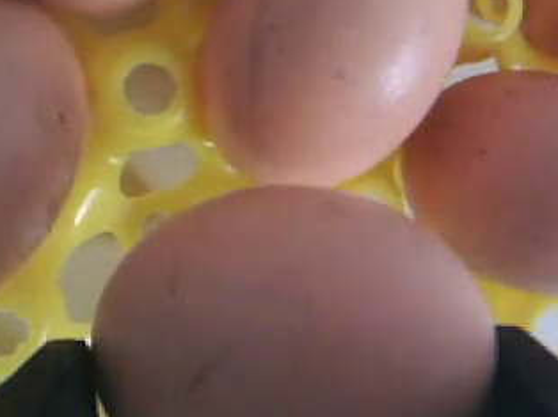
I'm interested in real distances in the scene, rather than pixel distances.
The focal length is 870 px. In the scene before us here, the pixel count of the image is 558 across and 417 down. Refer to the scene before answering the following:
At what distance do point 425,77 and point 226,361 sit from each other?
0.208ft

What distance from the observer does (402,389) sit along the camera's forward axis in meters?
0.103

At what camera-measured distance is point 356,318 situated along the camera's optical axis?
0.103 metres

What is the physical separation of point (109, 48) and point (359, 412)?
8.3 cm

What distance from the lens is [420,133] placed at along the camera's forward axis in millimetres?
172

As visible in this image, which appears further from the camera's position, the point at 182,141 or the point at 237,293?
the point at 182,141

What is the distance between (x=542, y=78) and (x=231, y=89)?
6.0 centimetres

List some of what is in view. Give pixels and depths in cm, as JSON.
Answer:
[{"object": "brown egg", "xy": [295, 346], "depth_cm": 10.2}]

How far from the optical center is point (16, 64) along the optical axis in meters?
0.132

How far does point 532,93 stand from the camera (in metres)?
0.160

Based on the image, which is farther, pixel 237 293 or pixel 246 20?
pixel 246 20

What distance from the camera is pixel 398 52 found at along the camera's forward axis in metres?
0.138

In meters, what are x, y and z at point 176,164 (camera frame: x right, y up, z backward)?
(-0.019, 0.008, -0.164)

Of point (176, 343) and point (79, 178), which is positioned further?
point (79, 178)

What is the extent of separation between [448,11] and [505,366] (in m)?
0.061

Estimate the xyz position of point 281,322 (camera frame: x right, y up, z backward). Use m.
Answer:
(0.000, -0.013, -0.103)

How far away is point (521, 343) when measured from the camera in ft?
0.367

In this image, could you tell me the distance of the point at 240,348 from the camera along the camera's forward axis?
0.339ft
